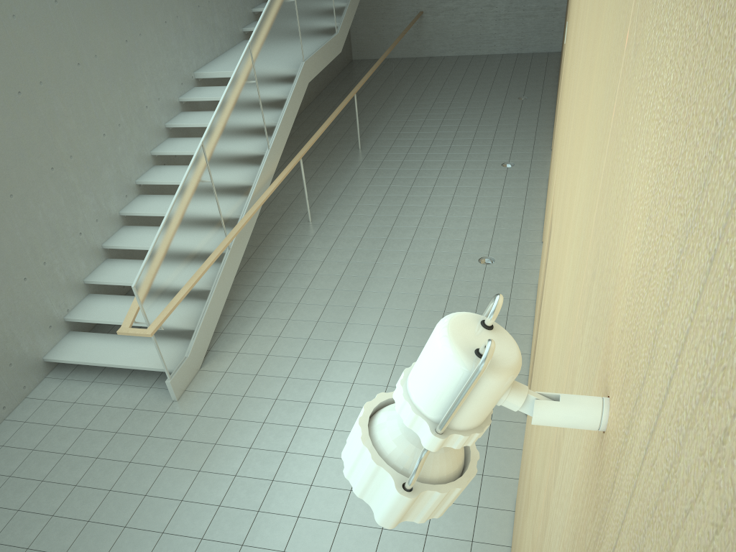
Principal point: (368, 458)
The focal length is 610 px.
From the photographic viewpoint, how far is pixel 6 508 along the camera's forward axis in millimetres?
4890

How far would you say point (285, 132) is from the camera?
736cm

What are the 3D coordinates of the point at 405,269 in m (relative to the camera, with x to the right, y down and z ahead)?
(0.44, -2.18, 7.06)

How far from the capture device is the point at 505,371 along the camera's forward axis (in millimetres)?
442

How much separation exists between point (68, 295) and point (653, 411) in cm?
704

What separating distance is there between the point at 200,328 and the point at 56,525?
2.30 metres

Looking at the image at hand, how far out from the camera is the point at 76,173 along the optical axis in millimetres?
6250

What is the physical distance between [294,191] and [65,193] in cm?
368

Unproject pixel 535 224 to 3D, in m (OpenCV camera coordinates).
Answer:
(2.08, -2.91, 7.58)

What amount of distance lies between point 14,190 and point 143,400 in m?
2.19

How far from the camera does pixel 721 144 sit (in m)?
0.25

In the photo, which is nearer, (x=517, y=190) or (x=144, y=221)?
(x=144, y=221)

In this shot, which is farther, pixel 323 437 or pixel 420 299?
pixel 420 299

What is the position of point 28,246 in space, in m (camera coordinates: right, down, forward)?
(-3.20, -2.00, 5.76)

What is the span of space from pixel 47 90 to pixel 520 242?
17.0 ft

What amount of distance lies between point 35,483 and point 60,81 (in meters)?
3.96

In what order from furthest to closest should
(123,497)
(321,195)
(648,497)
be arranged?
(321,195) → (123,497) → (648,497)

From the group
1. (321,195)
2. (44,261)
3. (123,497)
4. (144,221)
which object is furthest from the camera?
(321,195)

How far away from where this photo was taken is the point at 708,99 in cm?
27

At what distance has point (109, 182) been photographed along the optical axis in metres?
6.74

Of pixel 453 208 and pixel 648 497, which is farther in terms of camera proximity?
pixel 453 208

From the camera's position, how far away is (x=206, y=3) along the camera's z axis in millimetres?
8189

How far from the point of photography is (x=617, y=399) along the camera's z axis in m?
0.43
